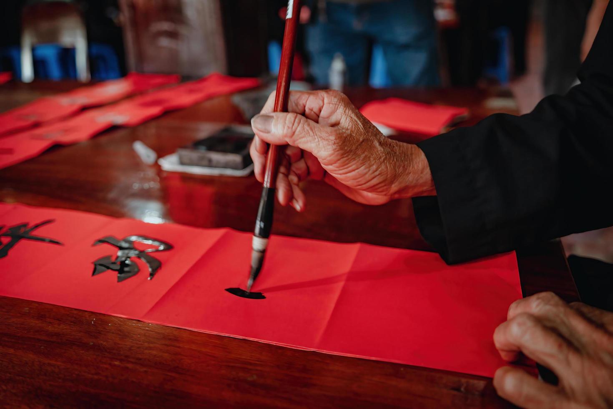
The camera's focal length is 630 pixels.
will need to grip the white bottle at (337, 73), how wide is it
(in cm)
Probably around 5.9 centimeters.
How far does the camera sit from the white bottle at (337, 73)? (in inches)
The depth is 81.6 inches.
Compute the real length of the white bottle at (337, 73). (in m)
I'd put the white bottle at (337, 73) at 0.120 meters.
